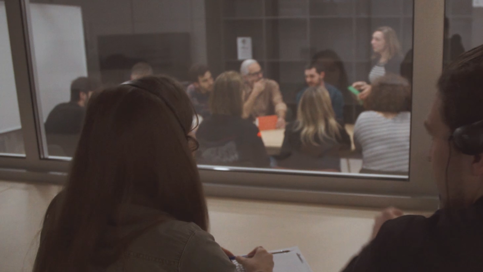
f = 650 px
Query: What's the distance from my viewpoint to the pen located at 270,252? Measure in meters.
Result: Approximately 1.46 metres
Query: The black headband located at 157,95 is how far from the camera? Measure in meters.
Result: Approximately 1.29 metres
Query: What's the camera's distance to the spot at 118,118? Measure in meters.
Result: Approximately 1.26 metres
